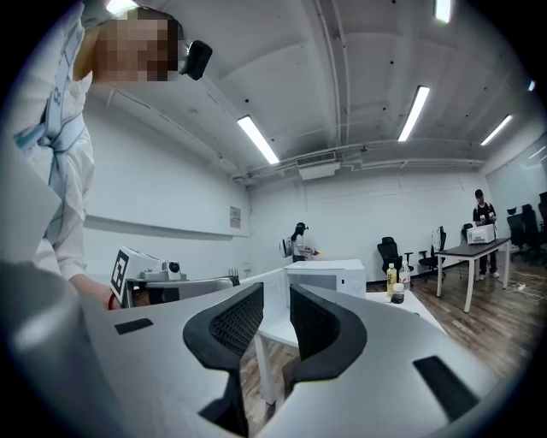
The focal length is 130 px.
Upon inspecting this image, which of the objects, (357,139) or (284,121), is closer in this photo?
(284,121)

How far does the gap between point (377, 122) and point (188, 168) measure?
411.3cm

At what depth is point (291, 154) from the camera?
3.014 meters

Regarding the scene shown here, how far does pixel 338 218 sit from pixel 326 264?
8.327 feet

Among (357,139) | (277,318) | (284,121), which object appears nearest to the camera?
(277,318)

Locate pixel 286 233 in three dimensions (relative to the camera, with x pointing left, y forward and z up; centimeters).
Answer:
(-30.6, 335.6, -35.4)

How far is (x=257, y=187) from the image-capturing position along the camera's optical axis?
12.667 feet

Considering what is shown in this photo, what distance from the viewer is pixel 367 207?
2685 mm

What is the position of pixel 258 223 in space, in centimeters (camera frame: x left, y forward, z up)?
(48.0, 370.3, -9.3)

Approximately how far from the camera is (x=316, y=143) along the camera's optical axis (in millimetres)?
2647

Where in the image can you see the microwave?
[324,276]

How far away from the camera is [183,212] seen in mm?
1993

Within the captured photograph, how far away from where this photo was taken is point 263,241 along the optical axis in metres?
3.564

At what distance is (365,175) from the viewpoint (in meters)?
2.792

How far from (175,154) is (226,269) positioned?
2607 mm

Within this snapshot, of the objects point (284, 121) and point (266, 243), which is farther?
point (266, 243)

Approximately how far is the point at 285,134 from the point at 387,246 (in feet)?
10.541

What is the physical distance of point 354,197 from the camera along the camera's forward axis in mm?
2846
